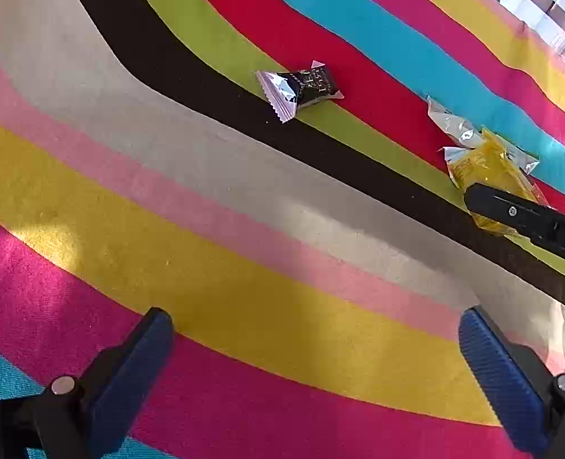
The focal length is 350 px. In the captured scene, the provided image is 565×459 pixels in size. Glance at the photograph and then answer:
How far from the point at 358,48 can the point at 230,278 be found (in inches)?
9.77

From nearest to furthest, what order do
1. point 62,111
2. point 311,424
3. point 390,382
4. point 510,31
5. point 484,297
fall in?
1. point 311,424
2. point 390,382
3. point 62,111
4. point 484,297
5. point 510,31

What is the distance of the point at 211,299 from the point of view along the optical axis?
0.440ft

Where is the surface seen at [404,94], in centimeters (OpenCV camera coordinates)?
(11.2, -12.6, 29.2)

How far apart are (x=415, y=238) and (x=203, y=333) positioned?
144 millimetres

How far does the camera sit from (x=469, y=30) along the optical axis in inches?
11.24

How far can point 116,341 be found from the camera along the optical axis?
0.109 m

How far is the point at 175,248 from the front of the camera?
0.466 feet

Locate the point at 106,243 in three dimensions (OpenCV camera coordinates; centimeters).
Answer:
(-7.3, 0.6, 13.0)

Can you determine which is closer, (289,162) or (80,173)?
(80,173)

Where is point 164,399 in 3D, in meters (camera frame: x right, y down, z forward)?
(-0.041, 0.058, 0.103)

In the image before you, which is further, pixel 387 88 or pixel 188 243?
pixel 387 88

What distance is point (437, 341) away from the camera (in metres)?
0.161

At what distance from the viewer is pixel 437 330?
0.166m

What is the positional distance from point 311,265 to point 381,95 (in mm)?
196

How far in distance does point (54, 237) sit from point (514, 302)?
28.0 centimetres

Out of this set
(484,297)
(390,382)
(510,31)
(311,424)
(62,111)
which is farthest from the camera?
(510,31)

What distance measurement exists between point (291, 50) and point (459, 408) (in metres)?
0.278

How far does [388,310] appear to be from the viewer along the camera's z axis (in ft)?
0.534

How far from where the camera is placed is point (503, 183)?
7.46 inches

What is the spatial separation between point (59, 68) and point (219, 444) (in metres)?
0.207

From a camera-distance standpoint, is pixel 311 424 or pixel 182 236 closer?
pixel 311 424

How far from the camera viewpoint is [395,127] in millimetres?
280
